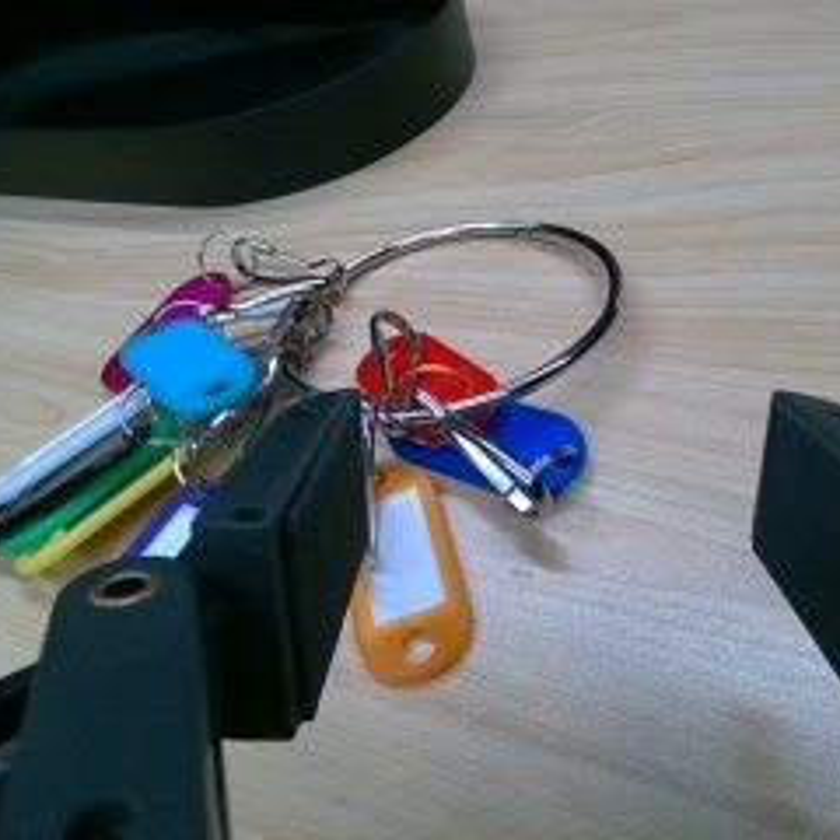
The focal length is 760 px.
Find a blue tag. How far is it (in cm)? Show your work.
Location: (187, 365)
Endpoints: (157, 398), (219, 337)
Size in the image = sqrt((219 - 157)**2 + (398 - 337)**2) = 87 px
Physical size ~ 2.1 cm
Distance = focal length * physical size / size in the image = 760 * 2.1 / 87 = 18.3 cm
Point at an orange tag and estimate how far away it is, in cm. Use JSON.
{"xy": [411, 600], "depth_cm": 14.1}
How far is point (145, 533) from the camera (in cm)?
16.3
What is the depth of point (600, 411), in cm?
16.8
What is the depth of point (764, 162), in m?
0.22
